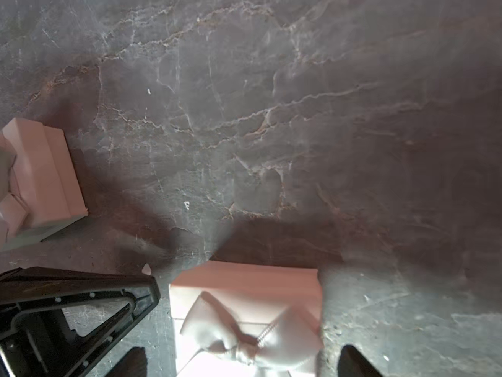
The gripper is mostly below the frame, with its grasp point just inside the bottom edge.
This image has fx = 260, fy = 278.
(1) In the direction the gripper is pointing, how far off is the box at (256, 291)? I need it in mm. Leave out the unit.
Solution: 33
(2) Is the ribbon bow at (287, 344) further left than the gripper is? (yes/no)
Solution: no
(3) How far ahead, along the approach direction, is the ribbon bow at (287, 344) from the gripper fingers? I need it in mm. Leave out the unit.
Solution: 16
